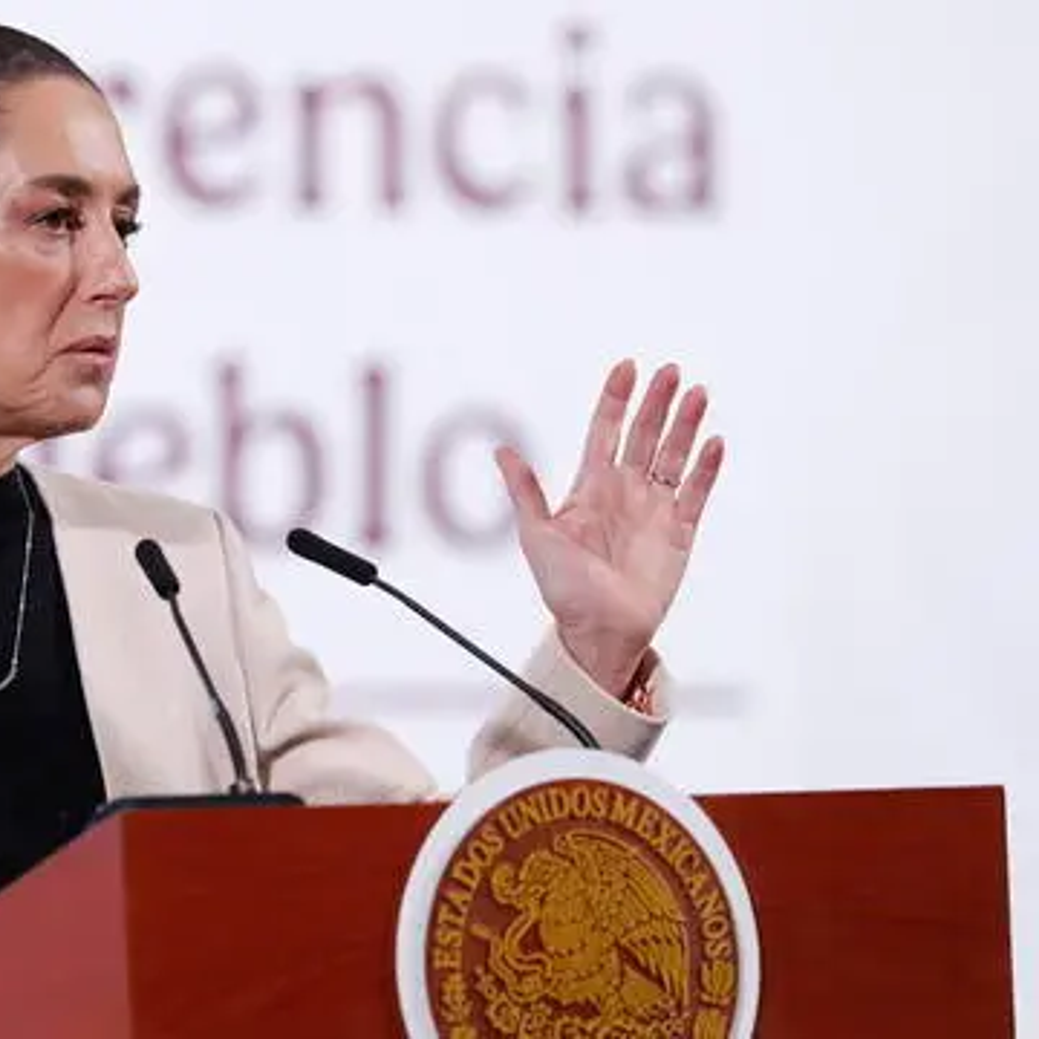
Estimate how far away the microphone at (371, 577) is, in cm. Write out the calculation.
Opposite edges: (286, 533), (601, 745)
Physical span across the view ≈ 17.4 cm
Apparent span = √((601 − 286)² + (745 − 533)²) = 380 px
Focal length ≈ 12140 px
Distance from the camera = focal length × physical span / apparent span = 12140 × 17.4 / 380 = 555.9 cm
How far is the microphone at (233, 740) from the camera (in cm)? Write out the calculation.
Opposite edges: (155, 539), (155, 808)
Physical span across the view ≈ 12.3 cm
Apparent span = 808 − 539 = 269 px
Distance from the camera = focal length × physical span / apparent span = 12140 × 12.3 / 269 = 555.1 cm
